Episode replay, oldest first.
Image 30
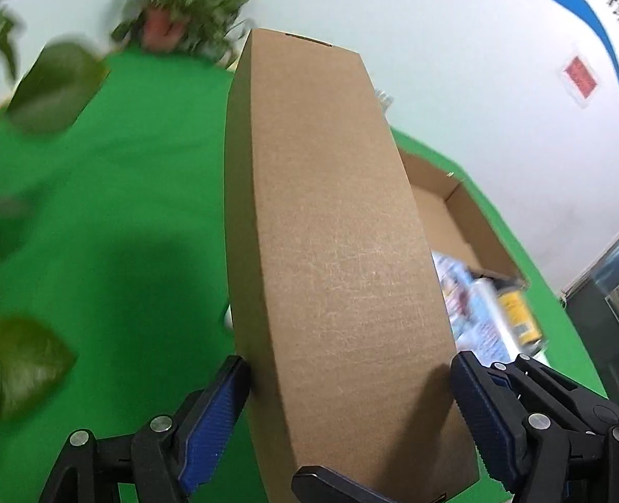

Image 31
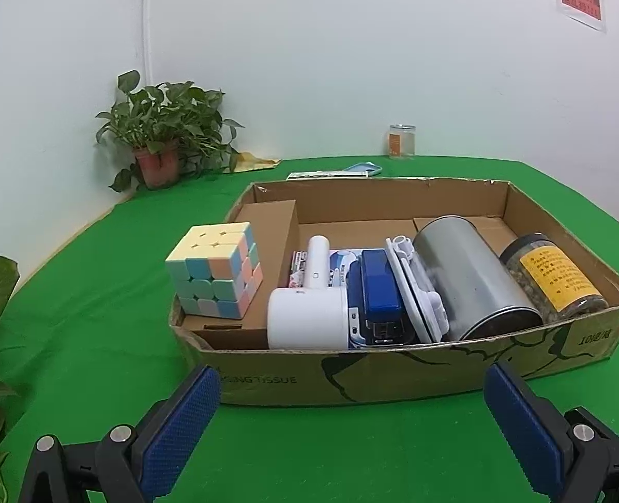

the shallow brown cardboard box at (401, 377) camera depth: 22.3cm
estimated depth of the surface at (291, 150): 105.9cm
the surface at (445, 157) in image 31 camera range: 100.3cm
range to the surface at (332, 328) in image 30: 11.6cm
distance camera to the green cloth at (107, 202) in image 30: 27.3cm
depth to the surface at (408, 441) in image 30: 10.4cm
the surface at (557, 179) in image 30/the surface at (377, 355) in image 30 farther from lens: The surface at (557, 179) in image 30
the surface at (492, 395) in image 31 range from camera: 9.4cm
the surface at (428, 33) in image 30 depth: 97.4cm
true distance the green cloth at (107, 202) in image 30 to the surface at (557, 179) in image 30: 209.1cm
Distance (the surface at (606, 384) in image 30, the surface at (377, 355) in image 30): 303.2cm
